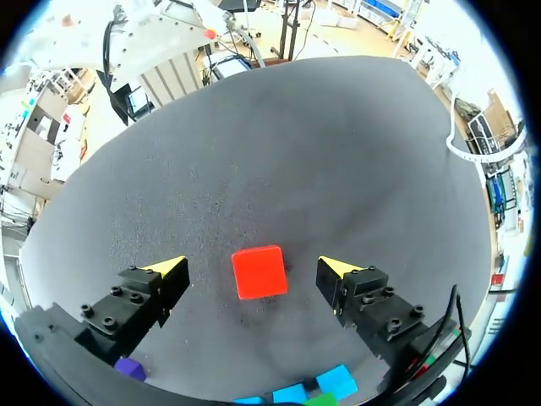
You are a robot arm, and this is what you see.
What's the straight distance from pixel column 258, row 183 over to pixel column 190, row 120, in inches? Approximately 3.9 inches.
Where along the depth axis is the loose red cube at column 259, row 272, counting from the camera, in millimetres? Approximately 99 millimetres.
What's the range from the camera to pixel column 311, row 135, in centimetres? Approximately 15.7 centimetres.
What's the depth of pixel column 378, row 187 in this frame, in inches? Approximately 5.7 inches.
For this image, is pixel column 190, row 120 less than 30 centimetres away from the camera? Yes.
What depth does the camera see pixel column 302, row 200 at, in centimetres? Approximately 14.2 centimetres.
